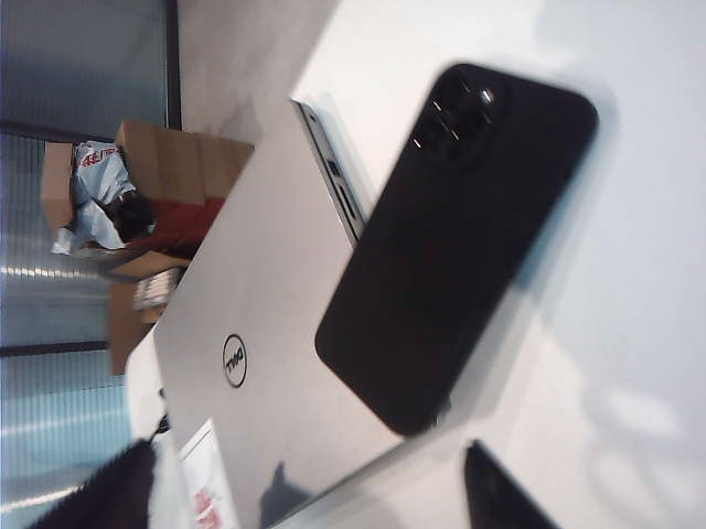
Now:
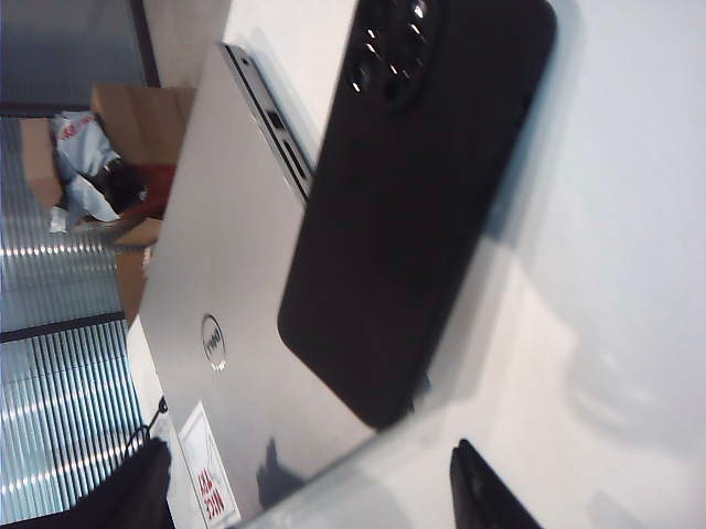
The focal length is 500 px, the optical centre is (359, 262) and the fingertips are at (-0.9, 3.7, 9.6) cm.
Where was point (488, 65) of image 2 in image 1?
[540, 146]
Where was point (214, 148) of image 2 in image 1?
[269, 185]
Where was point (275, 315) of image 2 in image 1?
[312, 333]
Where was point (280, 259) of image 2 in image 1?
[323, 286]
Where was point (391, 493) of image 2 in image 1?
[398, 509]
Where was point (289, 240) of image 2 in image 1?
[334, 271]
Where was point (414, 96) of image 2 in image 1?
[473, 162]
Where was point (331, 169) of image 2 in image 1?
[386, 214]
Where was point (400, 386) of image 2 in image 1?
[430, 397]
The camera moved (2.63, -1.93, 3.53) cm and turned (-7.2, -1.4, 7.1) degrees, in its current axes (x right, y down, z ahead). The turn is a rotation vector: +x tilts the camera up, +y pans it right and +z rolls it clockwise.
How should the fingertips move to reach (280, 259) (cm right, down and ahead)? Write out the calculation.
Match in image 1: (323, 286)
Lens distortion: small
With the camera's turn undone = (323, 286) rotated by (7.2, 1.4, -7.1) degrees = (335, 227)
Parallax in x = 335 − 280 = 55 px
Pixels from centre = 335 − 359 = -24 px
Depth = (focal length × move right − pixels from centre × move ahead) ÷ parallax = (500 × 2.63 − (-24) × 3.53) ÷ 55 = (1315 − (-84.72)) ÷ 55 = 1399.72 ÷ 55 = 25.4 cm
Right of the camera = (x − centre x) × depth ÷ focal length = (280 − 359) × 25.4 ÷ 500 = -4.0 cm
Down from the camera = (y − centre y) × depth ÷ focal length = (259 − 262) × 25.4 ÷ 500 = -0.2 cm
From the fingertips = (right, down, depth) − fingertips = (-4.0, -0.2, 25.4) − (-0.9, 3.7, 9.6) = (-3.1, -3.9, 15.8) cm
Would the fingertips close on that exact spot? no
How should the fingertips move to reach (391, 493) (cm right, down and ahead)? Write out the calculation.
Match in image 1: (398, 509)
Lens distortion: small
With the camera's turn undone = (398, 509) rotated by (7.2, 1.4, -7.1) degrees = (433, 429)
Parallax in y = 429 − 493 = -64 px
Pixels from centre = 429 − 262 = 167 px
Depth = (focal length × move down − pixels from centre × move ahead) ÷ parallax = (500 × (-1.93) − 167 × 3.53) ÷ (-64) = (-965 − 589.51) ÷ (-64) = -1554.51 ÷ (-64) = 24.3 cm
Right of the camera = (x − centre x) × depth ÷ focal length = (391 − 359) × 24.3 ÷ 500 = 1.6 cm
Down from the camera = (y − centre y) × depth ÷ focal length = (493 − 262) × 24.3 ÷ 500 = 11.2 cm
From the fingertips = (right, down, depth) − fingertips = (1.6, 11.2, 24.3) − (-0.9, 3.7, 9.6) = (2.5, 7.5, 14.7) cm
Would the fingertips close on that exact spot? no
